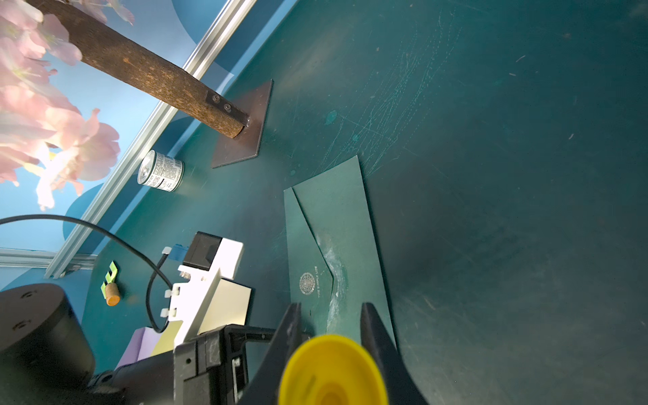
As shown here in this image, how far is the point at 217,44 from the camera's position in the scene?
1.597 ft

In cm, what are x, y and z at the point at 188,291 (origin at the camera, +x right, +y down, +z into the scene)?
(-12.1, 8.5, 20.2)

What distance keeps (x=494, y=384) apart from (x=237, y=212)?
0.340 metres

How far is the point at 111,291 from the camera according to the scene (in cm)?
52.4

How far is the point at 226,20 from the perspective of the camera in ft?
1.540

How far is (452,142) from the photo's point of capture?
0.209 metres

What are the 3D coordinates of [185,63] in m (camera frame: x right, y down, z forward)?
(-0.314, -0.264, 0.510)

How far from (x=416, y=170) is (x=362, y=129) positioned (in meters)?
0.084

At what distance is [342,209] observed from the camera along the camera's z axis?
0.254 m

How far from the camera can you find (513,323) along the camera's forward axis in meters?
0.151

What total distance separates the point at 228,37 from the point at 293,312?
0.560 metres

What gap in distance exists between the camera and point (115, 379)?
0.534 feet

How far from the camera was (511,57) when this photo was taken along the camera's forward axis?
202mm

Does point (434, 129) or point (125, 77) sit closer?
point (434, 129)

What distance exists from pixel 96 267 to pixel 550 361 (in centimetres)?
102.3

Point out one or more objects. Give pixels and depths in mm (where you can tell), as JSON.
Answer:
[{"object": "envelope", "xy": [336, 216], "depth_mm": 255}, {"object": "glue stick", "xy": [333, 368]}]

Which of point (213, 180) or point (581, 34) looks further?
point (213, 180)

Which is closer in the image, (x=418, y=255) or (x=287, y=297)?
(x=418, y=255)
